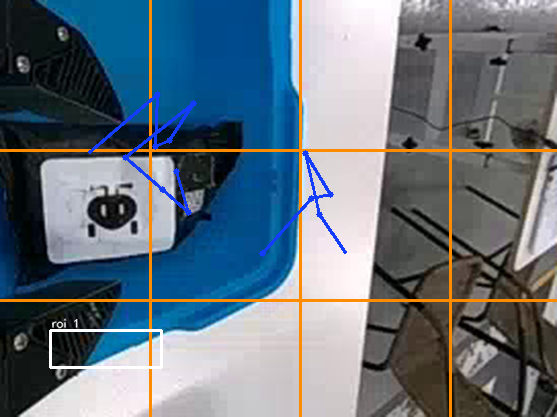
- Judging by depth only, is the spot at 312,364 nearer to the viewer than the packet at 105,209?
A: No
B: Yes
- A: No
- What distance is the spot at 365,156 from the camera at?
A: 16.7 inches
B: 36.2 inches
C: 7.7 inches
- A: 16.7 inches
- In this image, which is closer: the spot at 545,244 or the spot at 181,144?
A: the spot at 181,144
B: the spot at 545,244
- A: the spot at 181,144
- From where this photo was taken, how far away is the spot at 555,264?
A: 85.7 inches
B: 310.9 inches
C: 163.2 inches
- C: 163.2 inches
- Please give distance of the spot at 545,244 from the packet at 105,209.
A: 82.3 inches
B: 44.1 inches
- B: 44.1 inches
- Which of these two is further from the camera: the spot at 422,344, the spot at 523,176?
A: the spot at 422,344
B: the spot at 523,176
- B: the spot at 523,176
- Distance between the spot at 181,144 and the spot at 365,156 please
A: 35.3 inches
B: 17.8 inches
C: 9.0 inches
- C: 9.0 inches
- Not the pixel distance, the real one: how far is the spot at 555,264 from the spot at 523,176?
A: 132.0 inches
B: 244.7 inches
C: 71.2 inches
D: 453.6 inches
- C: 71.2 inches
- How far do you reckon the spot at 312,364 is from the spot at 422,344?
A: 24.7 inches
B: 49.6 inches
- B: 49.6 inches
